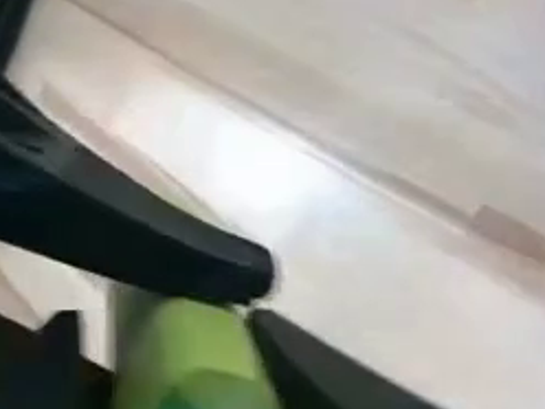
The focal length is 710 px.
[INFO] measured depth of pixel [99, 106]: 17.4 inches
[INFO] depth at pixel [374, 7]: 13.4 inches
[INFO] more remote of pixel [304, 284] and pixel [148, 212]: pixel [304, 284]
